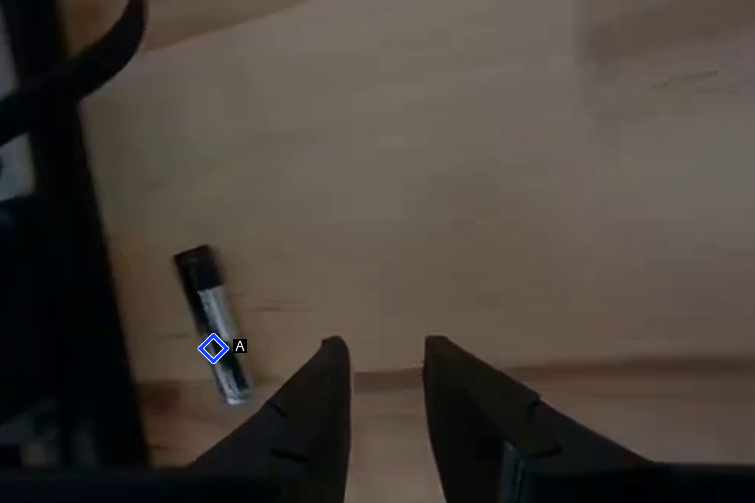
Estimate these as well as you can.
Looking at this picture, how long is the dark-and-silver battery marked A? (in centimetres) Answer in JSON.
{"value_cm": 4.7}
